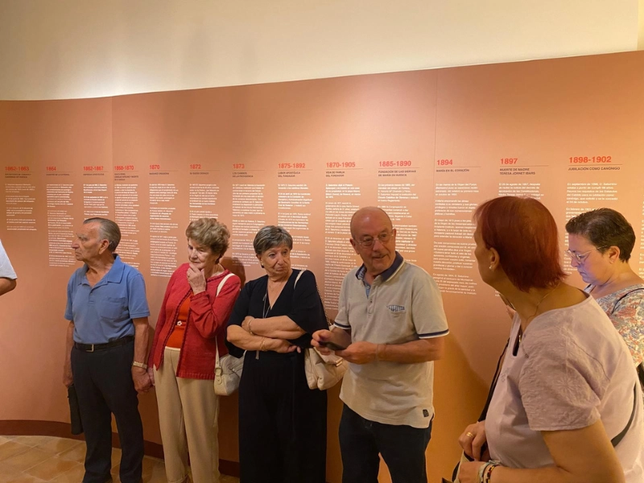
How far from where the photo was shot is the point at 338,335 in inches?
84.1

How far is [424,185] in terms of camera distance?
255cm

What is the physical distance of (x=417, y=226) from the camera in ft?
8.48

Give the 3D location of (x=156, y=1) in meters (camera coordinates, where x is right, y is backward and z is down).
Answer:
(-1.26, -3.22, -1.83)

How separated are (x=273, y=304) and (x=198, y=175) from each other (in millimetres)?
1249

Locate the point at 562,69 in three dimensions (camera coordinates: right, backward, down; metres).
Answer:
(1.28, -2.26, -0.92)

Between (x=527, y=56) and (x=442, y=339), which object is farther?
(x=527, y=56)

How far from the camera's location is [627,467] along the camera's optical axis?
1039mm

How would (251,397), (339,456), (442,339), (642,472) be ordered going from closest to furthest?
(642,472) < (442,339) < (251,397) < (339,456)

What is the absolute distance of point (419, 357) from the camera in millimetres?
1870

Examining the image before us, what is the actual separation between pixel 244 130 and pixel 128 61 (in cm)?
127

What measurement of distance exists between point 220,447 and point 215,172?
6.71ft

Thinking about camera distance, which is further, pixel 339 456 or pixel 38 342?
pixel 38 342

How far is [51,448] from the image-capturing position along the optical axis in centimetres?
346

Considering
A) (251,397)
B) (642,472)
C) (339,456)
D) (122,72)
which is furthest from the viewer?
(122,72)

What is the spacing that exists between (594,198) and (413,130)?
105 centimetres

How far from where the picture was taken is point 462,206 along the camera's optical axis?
2.48 metres

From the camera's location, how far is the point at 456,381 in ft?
8.50

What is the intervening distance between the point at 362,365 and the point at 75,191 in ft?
8.99

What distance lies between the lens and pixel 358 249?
203cm

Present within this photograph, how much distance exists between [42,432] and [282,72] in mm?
3600

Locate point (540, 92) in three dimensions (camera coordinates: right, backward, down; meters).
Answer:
(1.19, -2.30, -0.81)

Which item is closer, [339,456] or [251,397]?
[251,397]
